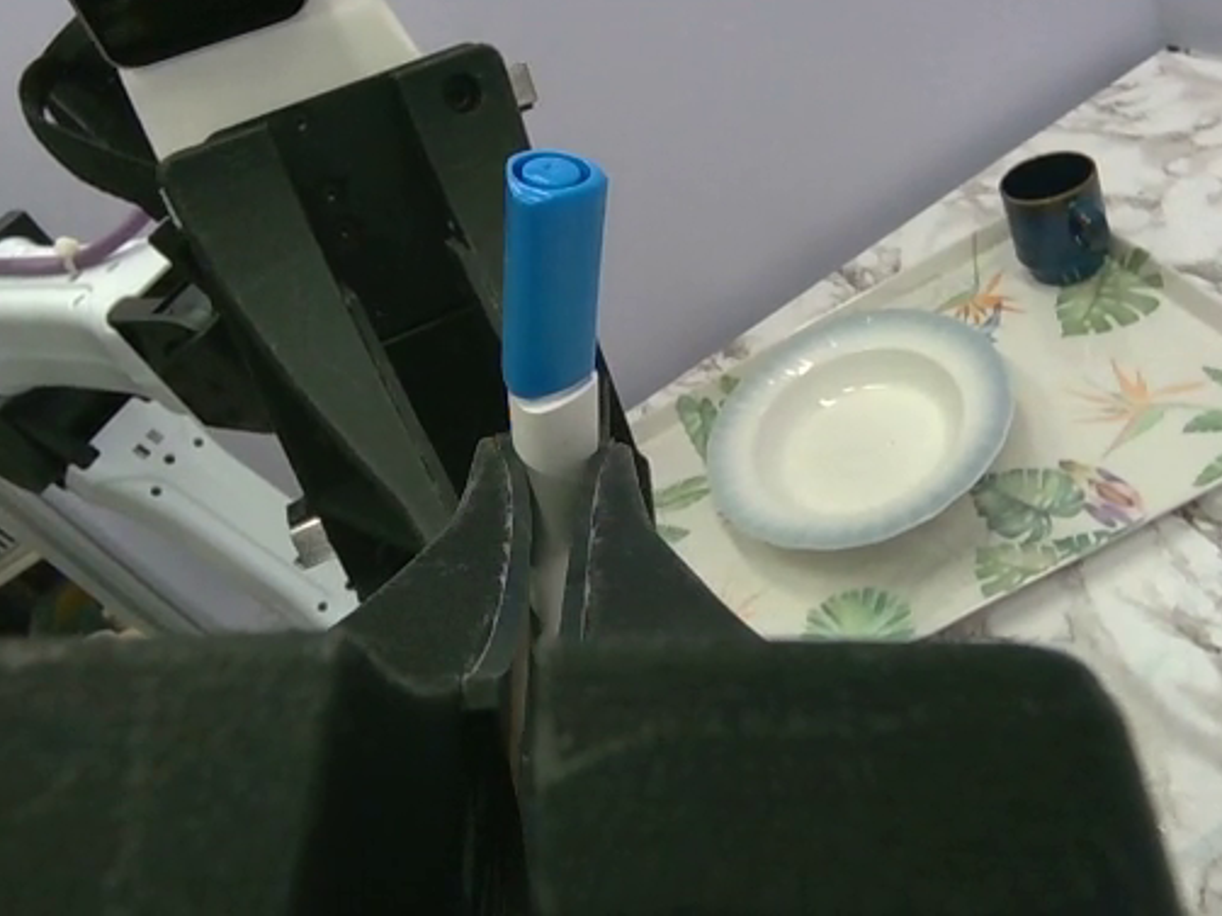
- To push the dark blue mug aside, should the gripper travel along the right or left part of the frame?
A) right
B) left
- A)
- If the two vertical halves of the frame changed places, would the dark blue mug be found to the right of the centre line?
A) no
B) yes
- A)
